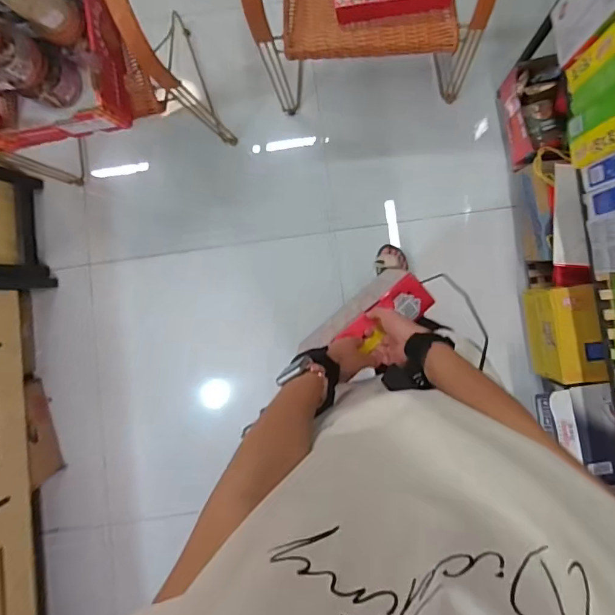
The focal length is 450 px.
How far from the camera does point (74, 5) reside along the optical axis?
0.95 metres

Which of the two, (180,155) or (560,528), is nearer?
(560,528)

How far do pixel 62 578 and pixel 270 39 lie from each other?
1554mm

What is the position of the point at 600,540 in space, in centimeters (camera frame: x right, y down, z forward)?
(14.4, 11.1, 21.9)

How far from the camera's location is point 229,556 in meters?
0.27

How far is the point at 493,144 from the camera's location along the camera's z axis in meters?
1.45

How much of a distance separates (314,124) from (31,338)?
43.87 inches

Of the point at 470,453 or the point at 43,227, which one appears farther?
the point at 43,227

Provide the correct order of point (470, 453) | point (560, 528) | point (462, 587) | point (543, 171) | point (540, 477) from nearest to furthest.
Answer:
point (462, 587) → point (560, 528) → point (540, 477) → point (470, 453) → point (543, 171)

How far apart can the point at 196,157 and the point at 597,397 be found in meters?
1.38

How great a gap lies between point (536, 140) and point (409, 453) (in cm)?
107.2

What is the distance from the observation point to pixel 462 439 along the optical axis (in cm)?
34.0

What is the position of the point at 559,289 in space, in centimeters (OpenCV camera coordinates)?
(65.2, -5.2, 107.9)

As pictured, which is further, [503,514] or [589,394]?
[589,394]

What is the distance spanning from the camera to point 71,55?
99.6cm

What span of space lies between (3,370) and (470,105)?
1.62m

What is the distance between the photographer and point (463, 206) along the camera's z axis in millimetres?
1615

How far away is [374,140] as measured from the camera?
4.979ft

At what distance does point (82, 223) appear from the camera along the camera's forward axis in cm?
151.3

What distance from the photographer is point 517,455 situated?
0.973 ft

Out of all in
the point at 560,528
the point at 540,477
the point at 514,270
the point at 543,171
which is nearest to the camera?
the point at 560,528

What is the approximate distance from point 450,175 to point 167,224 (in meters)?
1.03

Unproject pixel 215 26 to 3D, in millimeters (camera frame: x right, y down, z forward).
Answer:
(-303, -942, 1408)
